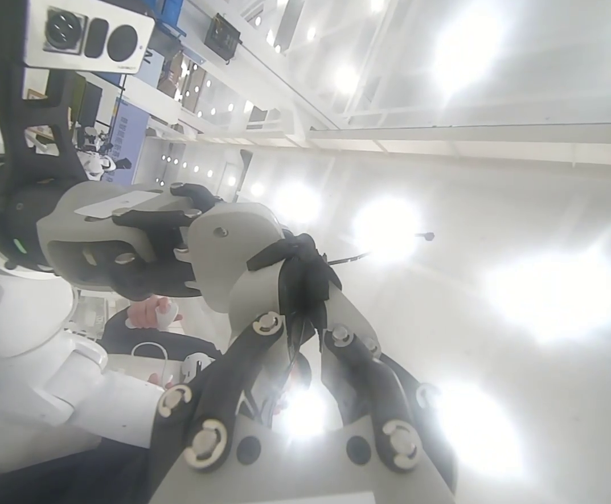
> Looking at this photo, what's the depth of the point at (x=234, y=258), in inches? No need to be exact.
Approximately 5 in.
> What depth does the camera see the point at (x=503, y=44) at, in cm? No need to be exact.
The camera is 420 cm from the point at (x=503, y=44).
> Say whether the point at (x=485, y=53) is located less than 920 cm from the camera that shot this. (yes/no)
Yes.
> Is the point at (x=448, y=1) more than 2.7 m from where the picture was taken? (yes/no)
Yes.
